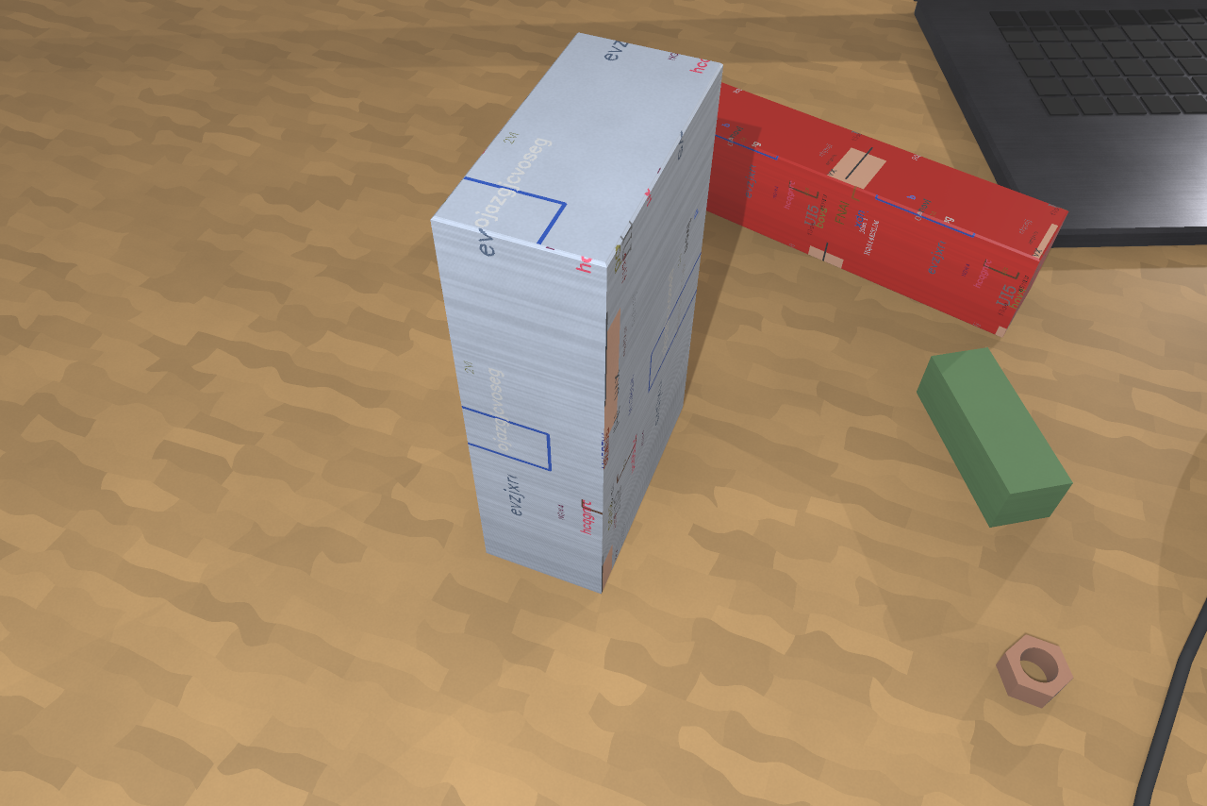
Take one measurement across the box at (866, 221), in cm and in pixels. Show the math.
True size ≈ 6.0 cm
Opposite edges: (848, 271), (895, 146)
Size in pixels = √((895 − 848)² + (271 − 146)²) = 134 px
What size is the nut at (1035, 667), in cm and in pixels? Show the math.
True size ≈ 2.4 cm
Opposite edges: (1008, 695), (1057, 646)
Size in pixels = √((1057 − 1008)² + (695 − 646)²) = 69 px
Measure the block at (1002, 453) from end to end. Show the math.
True size ≈ 7.4 cm
Opposite edges: (948, 353), (1038, 519)
Size in pixels = √((1038 − 948)² + (519 − 353)²) = 189 px
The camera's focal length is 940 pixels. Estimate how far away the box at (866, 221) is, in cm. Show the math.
Depth = focal length × true size ÷ size in pixels = 940 × 6.0 ÷ 134 = 42.1 cm
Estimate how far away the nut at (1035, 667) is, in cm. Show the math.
Depth = focal length × true size ÷ size in pixels = 940 × 2.4 ÷ 69 = 32.7 cm
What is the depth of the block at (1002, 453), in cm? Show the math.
Depth = focal length × true size ÷ size in pixels = 940 × 7.4 ÷ 189 = 36.8 cm
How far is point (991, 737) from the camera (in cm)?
31.0
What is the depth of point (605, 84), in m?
0.266
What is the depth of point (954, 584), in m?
0.346
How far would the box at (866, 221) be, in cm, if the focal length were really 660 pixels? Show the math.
Depth = focal length × true size ÷ size in pixels = 660 × 6.0 ÷ 134 = 29.6 cm
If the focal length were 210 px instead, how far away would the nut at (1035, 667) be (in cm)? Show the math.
Depth = focal length × true size ÷ size in pixels = 210 × 2.4 ÷ 69 = 7.3 cm
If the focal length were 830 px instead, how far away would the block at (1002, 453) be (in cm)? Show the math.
Depth = focal length × true size ÷ size in pixels = 830 × 7.4 ÷ 189 = 32.5 cm
